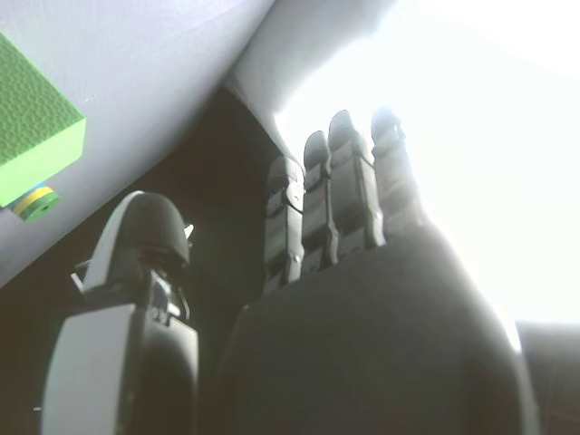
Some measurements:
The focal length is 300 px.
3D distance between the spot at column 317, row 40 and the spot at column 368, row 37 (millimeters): 80
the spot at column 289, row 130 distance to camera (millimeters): 630
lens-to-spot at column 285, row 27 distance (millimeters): 456
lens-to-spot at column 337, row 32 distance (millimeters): 428
